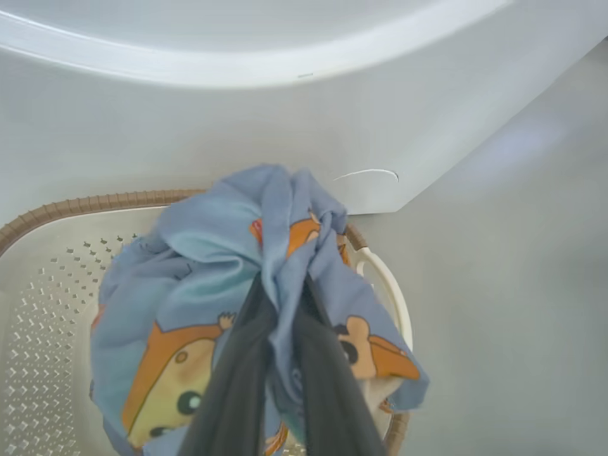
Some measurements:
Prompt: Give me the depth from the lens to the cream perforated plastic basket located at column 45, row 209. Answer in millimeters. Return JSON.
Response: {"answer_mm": 200}

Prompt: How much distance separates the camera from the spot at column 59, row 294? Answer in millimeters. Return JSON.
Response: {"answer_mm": 225}

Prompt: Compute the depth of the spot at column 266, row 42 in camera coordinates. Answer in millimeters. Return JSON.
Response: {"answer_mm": 164}

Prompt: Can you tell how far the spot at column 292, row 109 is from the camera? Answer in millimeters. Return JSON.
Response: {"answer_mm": 197}

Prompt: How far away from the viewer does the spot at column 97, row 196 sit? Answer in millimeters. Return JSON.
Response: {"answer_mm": 218}

